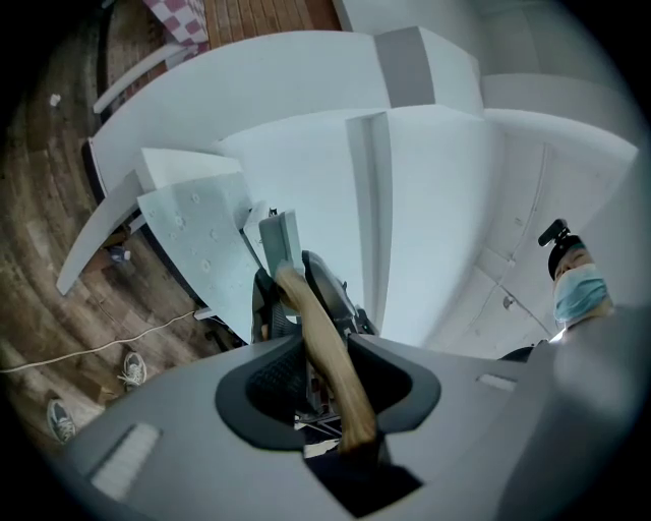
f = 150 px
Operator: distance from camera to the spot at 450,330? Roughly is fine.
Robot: 2368 millimeters
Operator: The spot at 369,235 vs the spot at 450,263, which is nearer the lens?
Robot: the spot at 369,235
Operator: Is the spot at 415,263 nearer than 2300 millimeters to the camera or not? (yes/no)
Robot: yes
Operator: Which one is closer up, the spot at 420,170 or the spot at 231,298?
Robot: the spot at 231,298
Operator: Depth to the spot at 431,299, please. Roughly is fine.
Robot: 1593 millimeters
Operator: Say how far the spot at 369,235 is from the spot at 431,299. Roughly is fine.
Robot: 1290 millimeters
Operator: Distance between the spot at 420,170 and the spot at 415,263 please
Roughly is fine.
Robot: 687 millimeters
